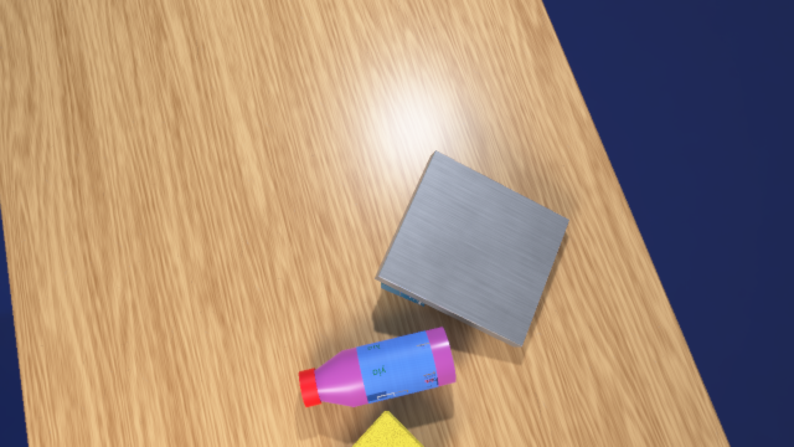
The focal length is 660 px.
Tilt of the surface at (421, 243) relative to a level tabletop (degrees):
14 deg
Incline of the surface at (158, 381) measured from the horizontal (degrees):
0 deg
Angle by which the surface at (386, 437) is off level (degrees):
0 deg
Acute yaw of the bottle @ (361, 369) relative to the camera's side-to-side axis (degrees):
13 deg
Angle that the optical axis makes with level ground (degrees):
72 deg
